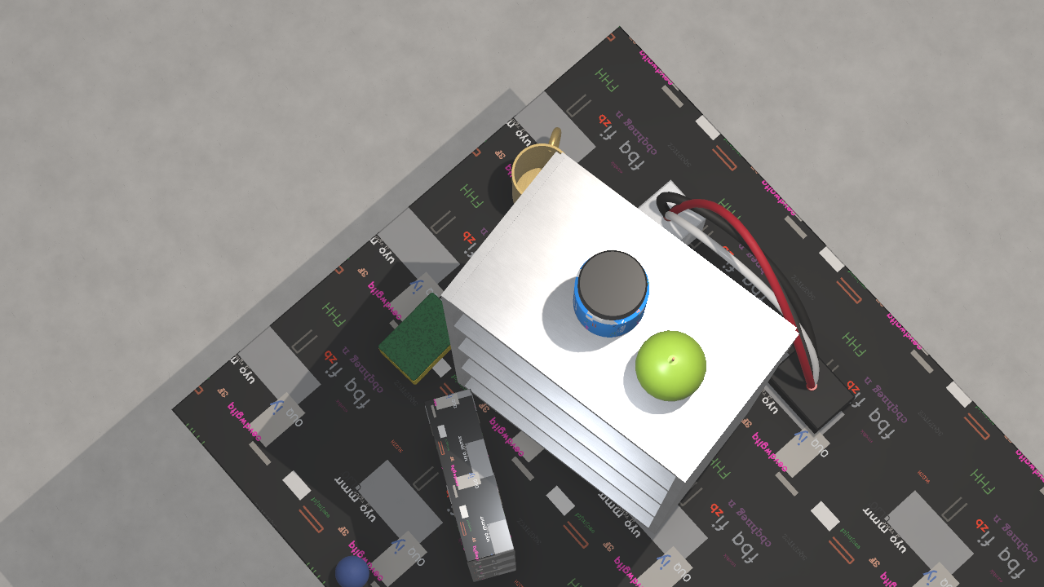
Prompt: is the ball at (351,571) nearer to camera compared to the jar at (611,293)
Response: No.

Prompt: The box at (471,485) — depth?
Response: The camera is 2.50 m from the box at (471,485).

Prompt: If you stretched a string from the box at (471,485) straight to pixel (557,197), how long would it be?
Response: About 0.38 m, straight-line.

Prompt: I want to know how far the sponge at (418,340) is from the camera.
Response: Estimated at 2.81 m.

